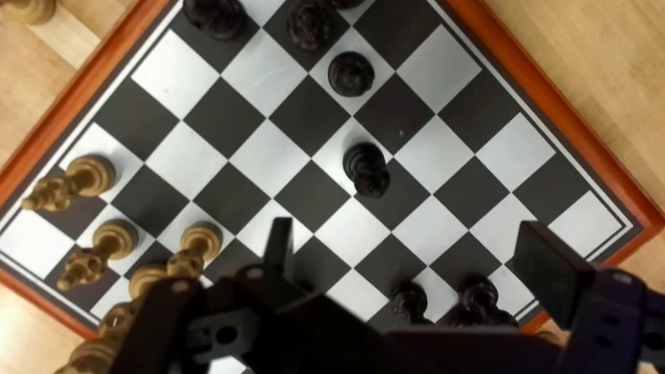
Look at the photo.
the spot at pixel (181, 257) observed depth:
0.24 meters.
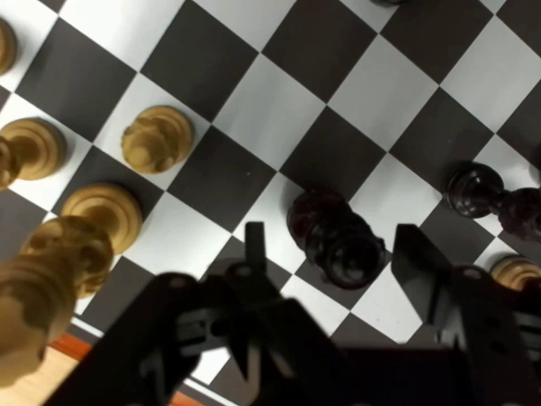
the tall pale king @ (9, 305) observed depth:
0.10 meters.
